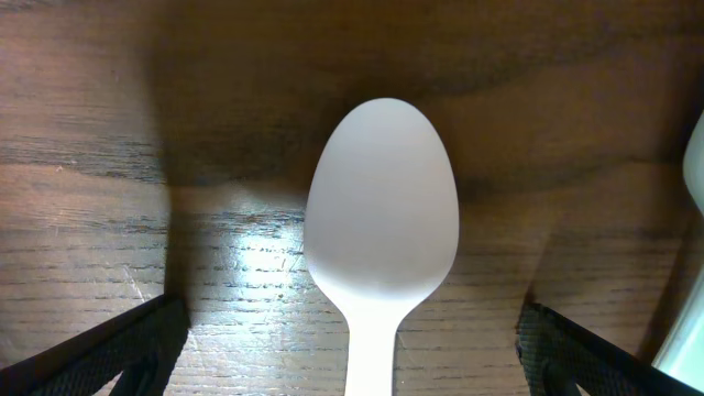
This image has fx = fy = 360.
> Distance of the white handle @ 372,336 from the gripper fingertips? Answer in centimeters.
Estimated at 0.8 centimeters.
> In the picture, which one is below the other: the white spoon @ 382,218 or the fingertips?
The fingertips appear below the white spoon @ 382,218 in the picture.
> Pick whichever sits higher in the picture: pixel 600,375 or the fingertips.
In the picture, the fingertips appear higher than pixel 600,375.
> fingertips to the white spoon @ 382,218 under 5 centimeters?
yes
